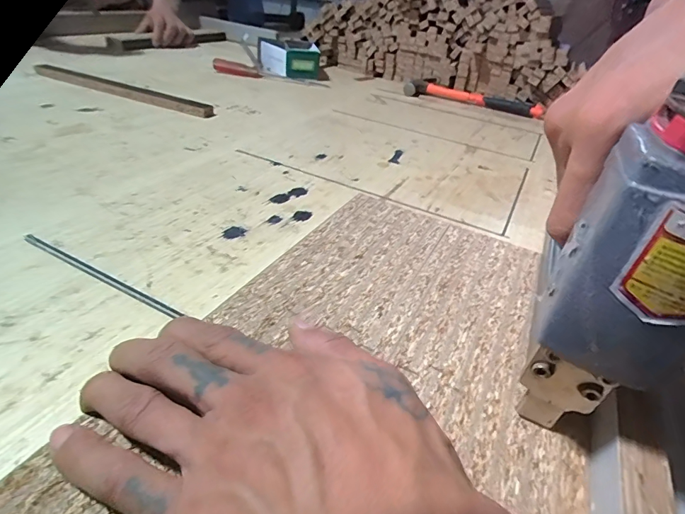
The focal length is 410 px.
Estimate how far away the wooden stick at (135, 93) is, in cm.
57.8
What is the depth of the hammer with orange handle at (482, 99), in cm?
78.1
